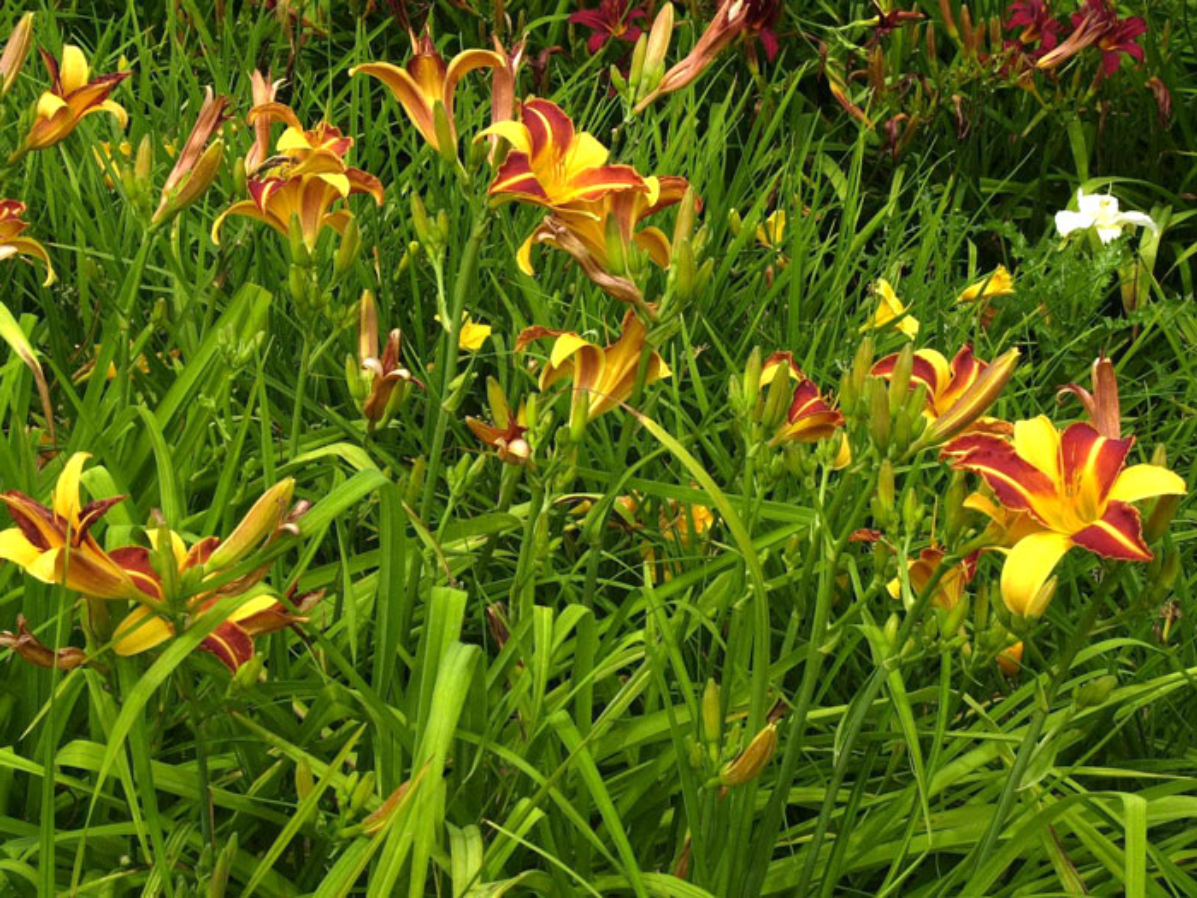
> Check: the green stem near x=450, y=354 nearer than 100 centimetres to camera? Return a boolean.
false
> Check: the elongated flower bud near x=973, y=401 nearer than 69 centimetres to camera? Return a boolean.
false
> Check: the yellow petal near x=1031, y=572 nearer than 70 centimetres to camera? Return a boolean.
false
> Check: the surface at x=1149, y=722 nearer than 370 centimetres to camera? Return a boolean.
true
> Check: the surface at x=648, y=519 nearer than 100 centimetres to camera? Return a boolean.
false
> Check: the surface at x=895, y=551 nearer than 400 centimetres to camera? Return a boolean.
true
